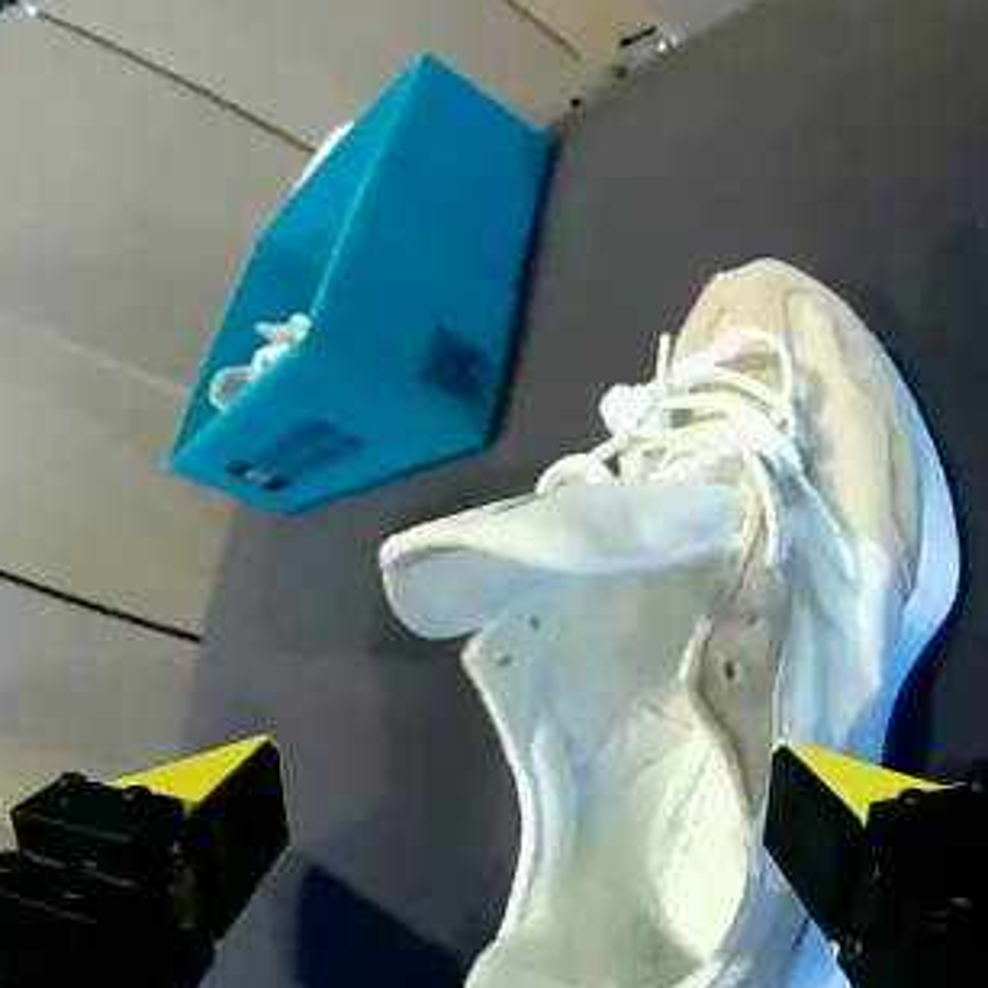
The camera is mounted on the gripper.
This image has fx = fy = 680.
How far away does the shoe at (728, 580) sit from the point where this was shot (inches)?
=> ~5.9 in
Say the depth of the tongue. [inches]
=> ~5.6 in
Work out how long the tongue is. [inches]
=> ~3.6 in
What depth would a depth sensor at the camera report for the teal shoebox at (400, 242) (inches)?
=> ~16.1 in
